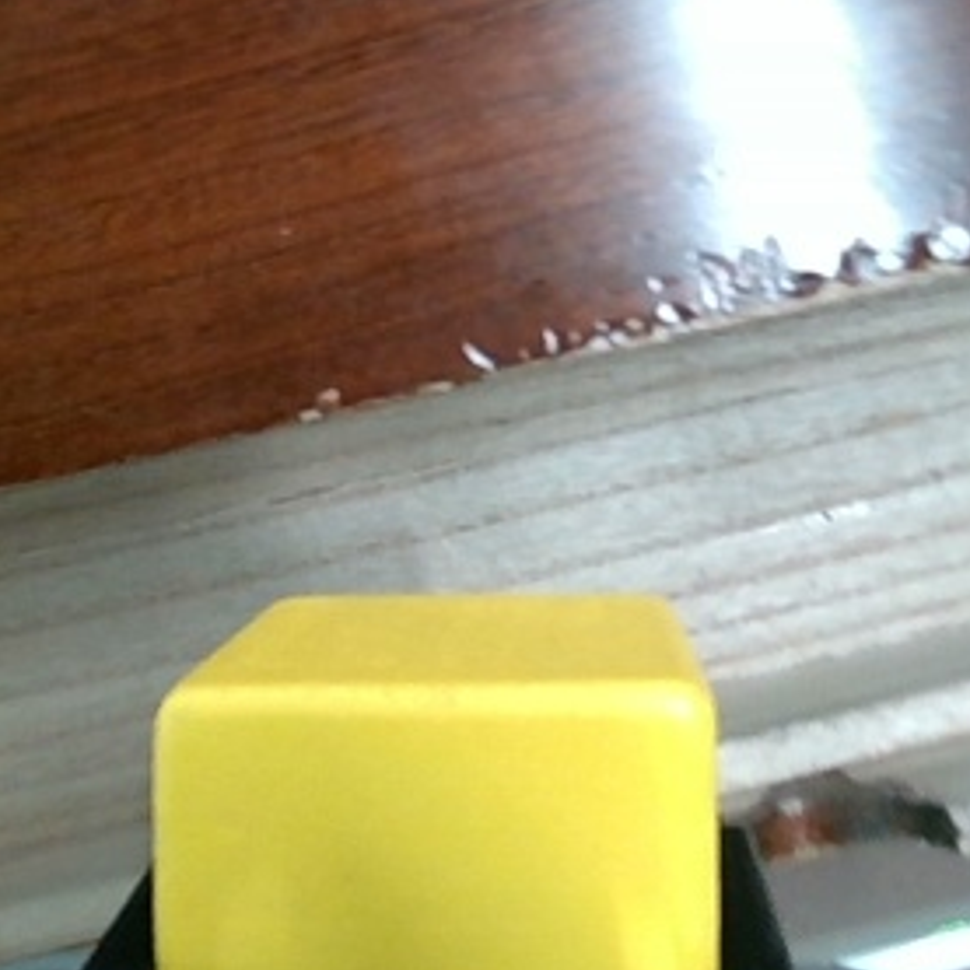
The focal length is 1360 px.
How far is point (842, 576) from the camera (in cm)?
27.5
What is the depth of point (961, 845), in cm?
21.0
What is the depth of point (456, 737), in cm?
12.3
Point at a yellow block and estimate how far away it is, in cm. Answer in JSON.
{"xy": [439, 803], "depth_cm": 12.2}
